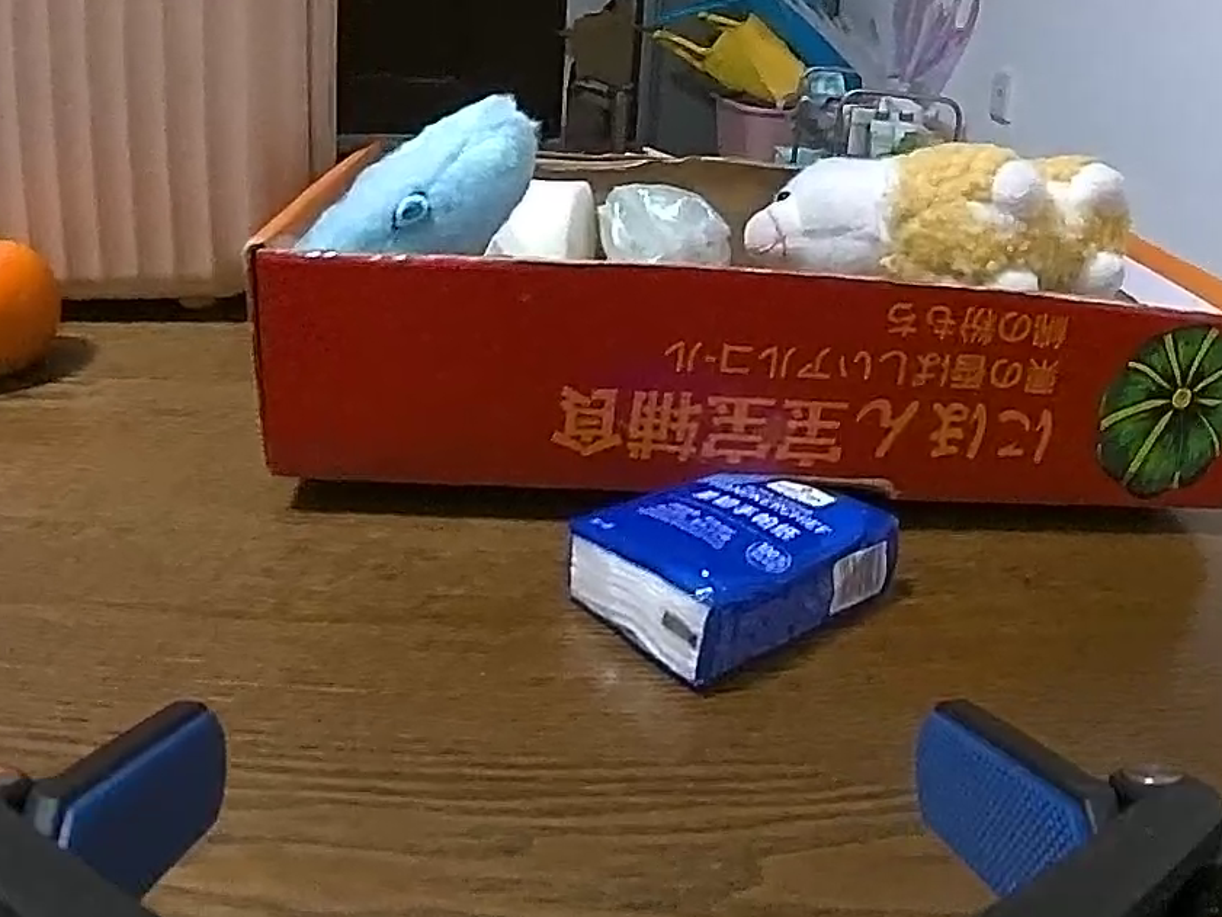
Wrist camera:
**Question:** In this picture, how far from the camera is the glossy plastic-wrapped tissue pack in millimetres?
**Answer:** Around 261 mm.

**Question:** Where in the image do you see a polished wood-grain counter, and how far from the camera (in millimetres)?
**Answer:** <146, 624>, 268 mm

